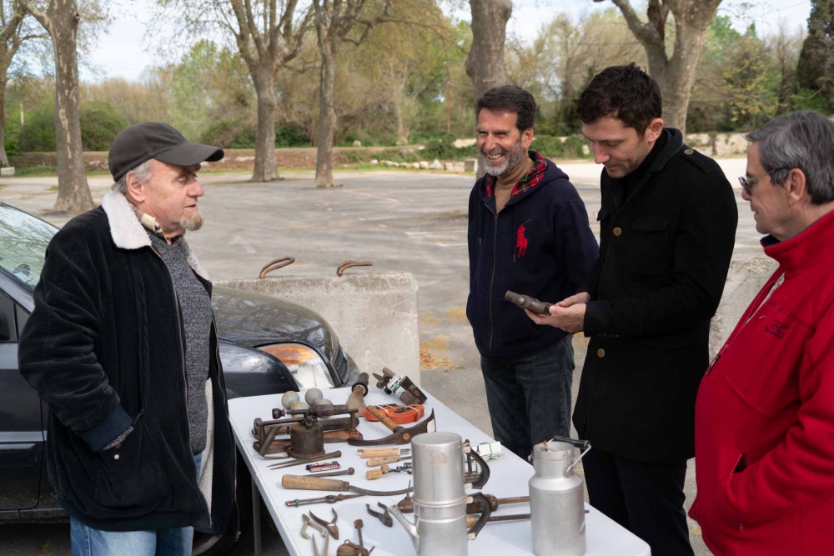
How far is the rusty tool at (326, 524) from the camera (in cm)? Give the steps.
Edges: (309, 512), (339, 539)
Physical size parallel to the image plane ≈ 11.6 cm
Size in pixels = √((339 − 309)² + (539 − 512)²) = 40 px
Focal length ≈ 800 px
Distance = focal length × physical size ÷ size in pixels = 800 × 11.6 ÷ 40 = 232.0 cm
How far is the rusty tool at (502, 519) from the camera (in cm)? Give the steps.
Edges: (466, 521), (529, 519)
Physical size parallel to the image plane ≈ 18.1 cm
Size in pixels = √((529 − 466)² + (521 − 519)²) = 63 px
Distance = focal length × physical size ÷ size in pixels = 800 × 18.1 ÷ 63 = 229.8 cm
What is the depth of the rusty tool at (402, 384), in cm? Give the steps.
Edges: (373, 373), (424, 402)
Physical size parallel to the image plane ≈ 26.0 cm
Size in pixels = √((424 − 373)² + (402 − 373)²) = 59 px
Distance = focal length × physical size ÷ size in pixels = 800 × 26.0 ÷ 59 = 352.5 cm
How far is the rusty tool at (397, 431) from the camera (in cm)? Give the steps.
Edges: (347, 441), (433, 409)
Physical size parallel to the image plane ≈ 35.0 cm
Size in pixels = √((433 − 347)² + (441 − 409)²) = 92 px
Distance = focal length × physical size ÷ size in pixels = 800 × 35.0 ÷ 92 = 304.3 cm
